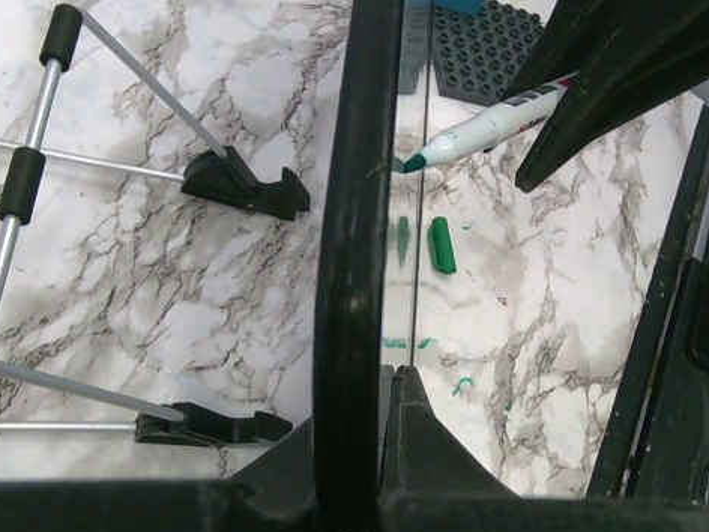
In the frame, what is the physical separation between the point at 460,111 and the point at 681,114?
0.979ft

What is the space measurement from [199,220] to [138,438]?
133mm

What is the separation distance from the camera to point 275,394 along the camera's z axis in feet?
1.07

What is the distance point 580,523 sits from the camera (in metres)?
0.03

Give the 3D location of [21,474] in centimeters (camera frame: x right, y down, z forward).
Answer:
(-15.0, 9.4, 27.0)

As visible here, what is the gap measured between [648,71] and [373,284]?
142 mm

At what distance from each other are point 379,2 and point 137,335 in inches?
10.68

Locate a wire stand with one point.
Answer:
(11,196)

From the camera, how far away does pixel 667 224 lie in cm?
52.0

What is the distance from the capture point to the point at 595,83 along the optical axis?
0.535 feet

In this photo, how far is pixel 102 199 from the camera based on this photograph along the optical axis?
0.34 metres

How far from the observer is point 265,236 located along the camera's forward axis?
1.212ft

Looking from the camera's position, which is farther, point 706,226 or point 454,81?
point 706,226

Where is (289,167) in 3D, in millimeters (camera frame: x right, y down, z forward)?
(-42, -64, 398)

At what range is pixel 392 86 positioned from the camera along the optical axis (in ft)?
0.26

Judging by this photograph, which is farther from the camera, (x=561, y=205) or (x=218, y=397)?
(x=561, y=205)

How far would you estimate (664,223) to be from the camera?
1.708ft

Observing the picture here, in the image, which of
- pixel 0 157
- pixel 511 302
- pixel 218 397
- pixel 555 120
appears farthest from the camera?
pixel 511 302
